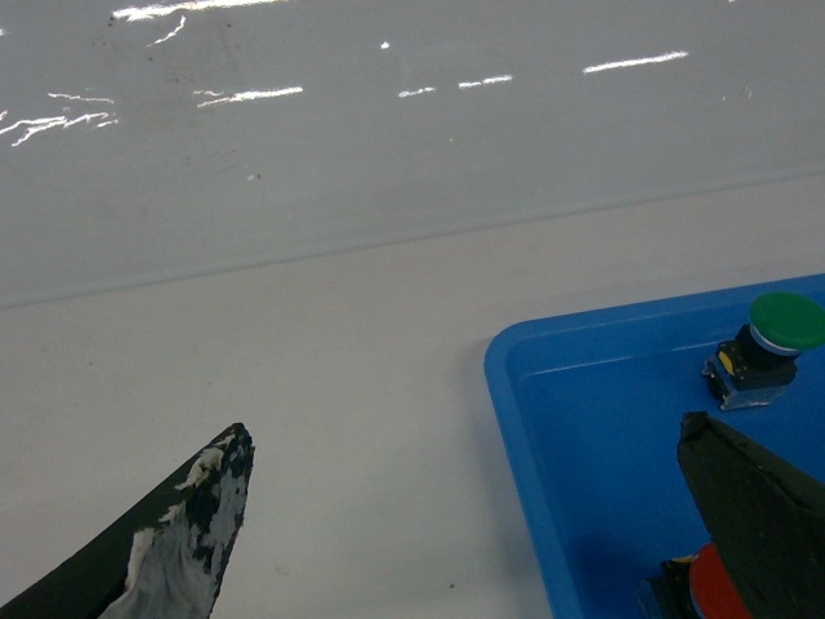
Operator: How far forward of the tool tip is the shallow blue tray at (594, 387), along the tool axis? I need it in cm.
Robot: The shallow blue tray at (594, 387): 19.7 cm.
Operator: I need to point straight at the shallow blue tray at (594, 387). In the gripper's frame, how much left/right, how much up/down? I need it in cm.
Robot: You'd move 10.5 cm right and 14.0 cm down.
